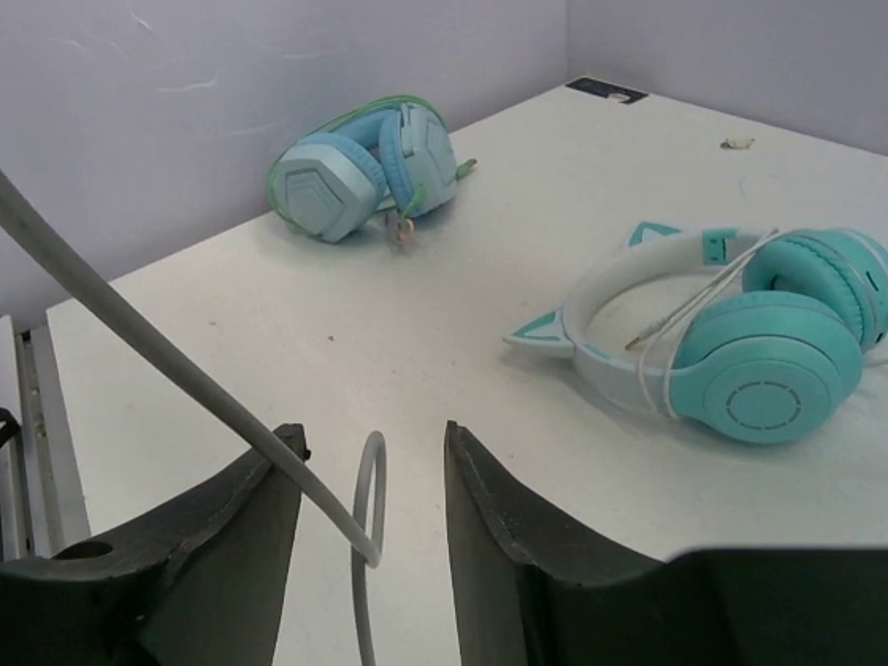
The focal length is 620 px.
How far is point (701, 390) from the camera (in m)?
0.328
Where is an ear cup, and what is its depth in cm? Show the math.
Location: (779, 359)
Opposite edges: (769, 292), (769, 443)
Apparent span = 443 - 292 = 151 px
True span ≈ 8.0 cm
Distance from the camera = focal length · true span / apparent span = 620 · 8.0 / 151 = 32.8 cm
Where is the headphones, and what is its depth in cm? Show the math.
Location: (327, 184)
Opposite edges: (295, 224), (443, 122)
Apparent span = √((443 - 295)² + (224 - 122)²) = 180 px
True span ≈ 16.8 cm
Distance from the camera = focal length · true span / apparent span = 620 · 16.8 / 180 = 57.9 cm
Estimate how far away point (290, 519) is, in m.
0.136
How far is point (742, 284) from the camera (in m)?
0.391
